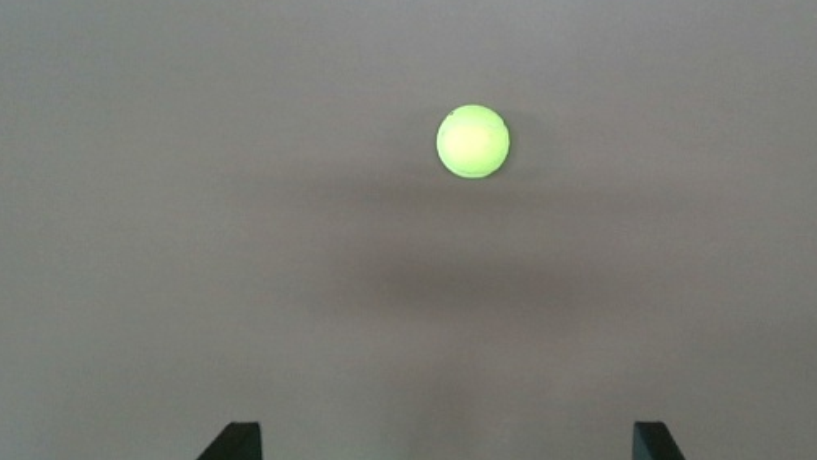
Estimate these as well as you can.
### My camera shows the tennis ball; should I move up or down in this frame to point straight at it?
Go up.

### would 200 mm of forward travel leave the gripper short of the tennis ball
Yep

